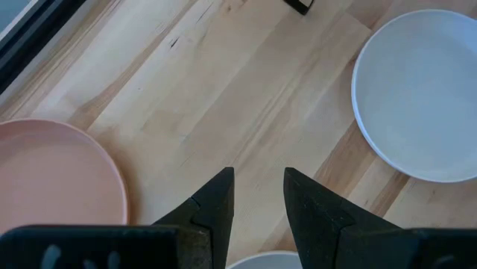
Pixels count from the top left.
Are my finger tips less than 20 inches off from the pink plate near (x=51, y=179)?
Yes
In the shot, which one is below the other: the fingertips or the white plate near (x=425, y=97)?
The fingertips
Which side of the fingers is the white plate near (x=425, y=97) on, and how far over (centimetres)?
20.2 centimetres to the right
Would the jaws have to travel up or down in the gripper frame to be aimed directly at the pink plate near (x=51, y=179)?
Down
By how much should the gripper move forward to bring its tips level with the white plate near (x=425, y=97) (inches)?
~7.0 inches
